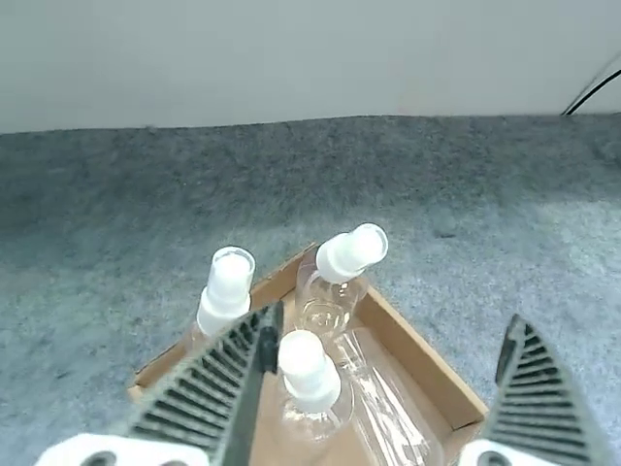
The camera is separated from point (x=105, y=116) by 37.9cm.
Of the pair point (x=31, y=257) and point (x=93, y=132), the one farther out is point (x=93, y=132).
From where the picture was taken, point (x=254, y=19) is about 32.0cm away.
